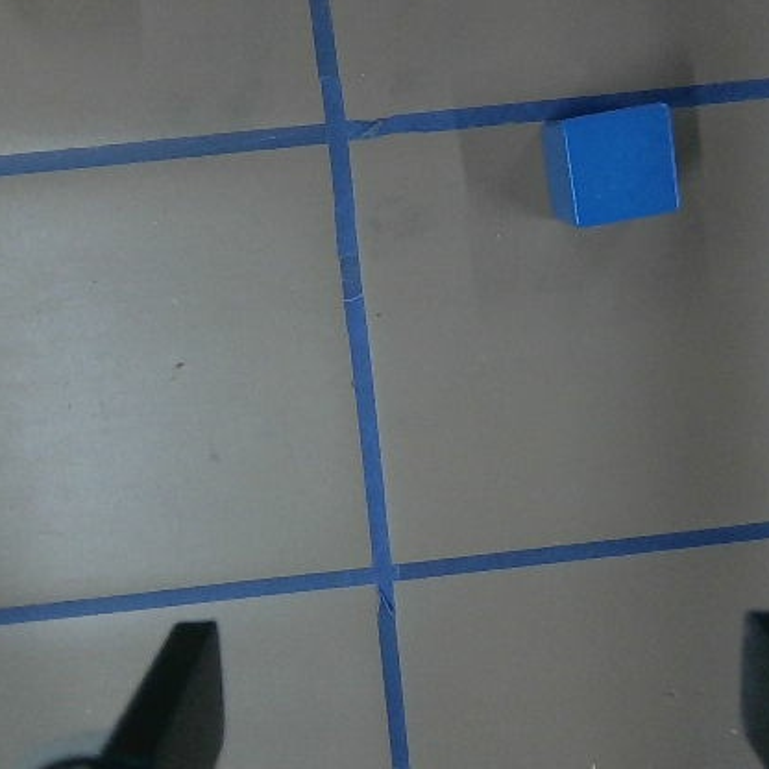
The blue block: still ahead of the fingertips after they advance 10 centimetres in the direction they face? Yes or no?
yes
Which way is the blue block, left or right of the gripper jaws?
The blue block? right.
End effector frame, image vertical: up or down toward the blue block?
Looks like up.
